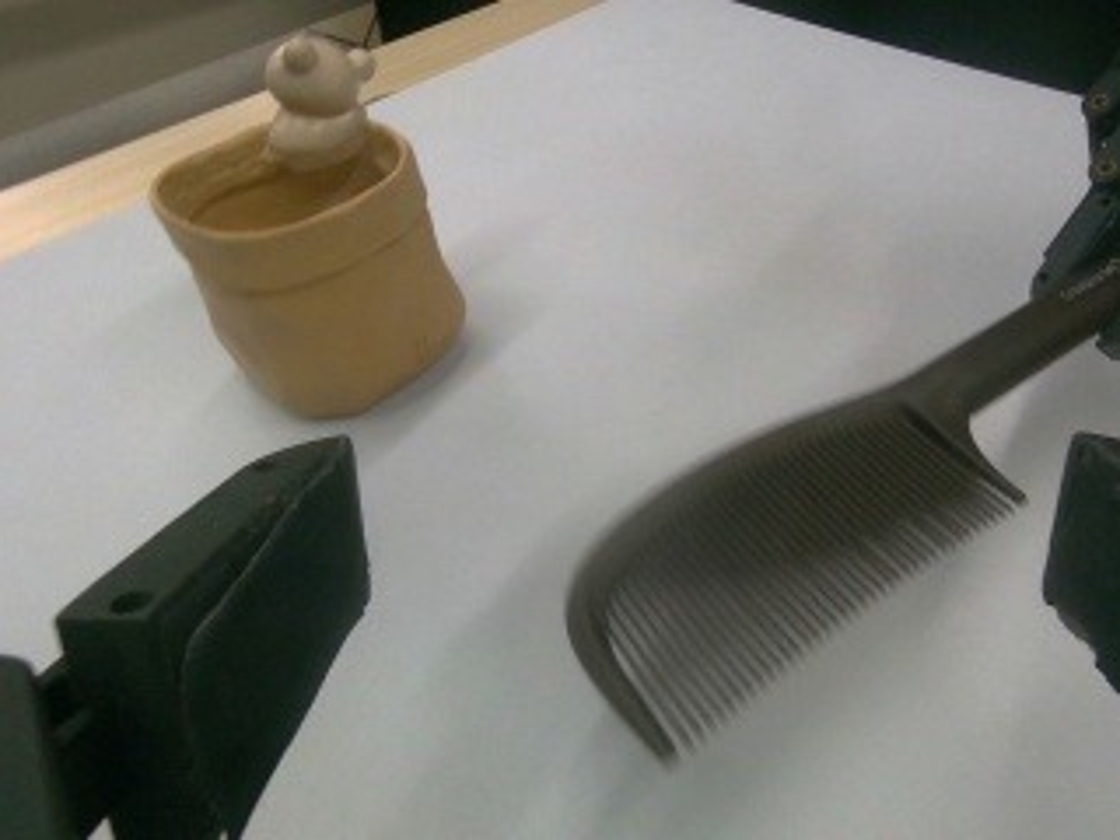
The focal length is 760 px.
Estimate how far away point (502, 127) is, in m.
0.411
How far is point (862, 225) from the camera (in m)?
0.358
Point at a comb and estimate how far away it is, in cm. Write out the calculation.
Position in the image: (796, 526)
Edges: (820, 415), (928, 562)
Size in the image = √((928 − 820)² + (562 − 415)²) = 182 px
Physical size ≈ 4.3 cm
Distance = focal length × physical size ÷ size in the image = 760 × 4.3 ÷ 182 = 18.0 cm
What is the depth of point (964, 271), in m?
0.336
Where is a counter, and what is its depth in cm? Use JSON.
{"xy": [670, 225], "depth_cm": 35.2}
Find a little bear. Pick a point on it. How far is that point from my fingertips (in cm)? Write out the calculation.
Where the fingertips would meet: pixel (696, 464), depth ≈ 11.2 cm
Little bear: pixel (316, 96), depth ≈ 23.4 cm
Forward = object depth − fingertip depth = 23.4 − 11.2 = 12.2 cm
Right of the fingertips ≈ -10.6 cm
Down from the fingertips ≈ -10.7 cm
Straight-line distance = √(forward² + right² + down²) = √(12.2² + (-10.6)² + (-10.7)²) = 19.4 cm
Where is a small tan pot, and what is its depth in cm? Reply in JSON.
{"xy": [316, 278], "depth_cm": 22.0}
